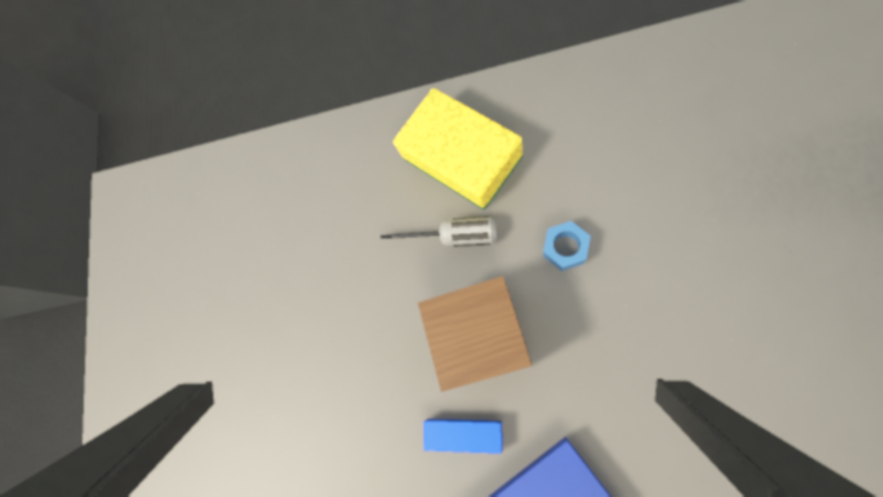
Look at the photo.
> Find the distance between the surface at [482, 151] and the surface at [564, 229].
~8.9 centimetres.
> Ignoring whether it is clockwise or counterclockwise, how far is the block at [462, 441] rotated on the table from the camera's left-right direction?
~0°.
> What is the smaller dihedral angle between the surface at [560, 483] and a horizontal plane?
~0°.
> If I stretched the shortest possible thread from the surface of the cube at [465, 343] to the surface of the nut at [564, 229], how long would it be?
~3.9 centimetres.
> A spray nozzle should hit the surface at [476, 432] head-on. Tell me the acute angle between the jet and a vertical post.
~0°.
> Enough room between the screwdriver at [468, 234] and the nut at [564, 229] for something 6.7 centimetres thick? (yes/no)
No.
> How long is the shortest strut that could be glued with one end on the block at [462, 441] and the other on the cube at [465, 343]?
~2.3 centimetres.
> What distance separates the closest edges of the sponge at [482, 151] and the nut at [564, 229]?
~5.4 centimetres.
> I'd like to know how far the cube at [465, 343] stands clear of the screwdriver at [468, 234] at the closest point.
~3.7 centimetres.
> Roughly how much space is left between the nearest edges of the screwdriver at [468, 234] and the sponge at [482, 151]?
~1.0 centimetres.
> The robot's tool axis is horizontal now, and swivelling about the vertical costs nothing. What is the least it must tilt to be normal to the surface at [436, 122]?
~90°.
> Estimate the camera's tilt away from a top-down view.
~17°.
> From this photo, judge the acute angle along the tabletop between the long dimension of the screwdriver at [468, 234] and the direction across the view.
~0°.
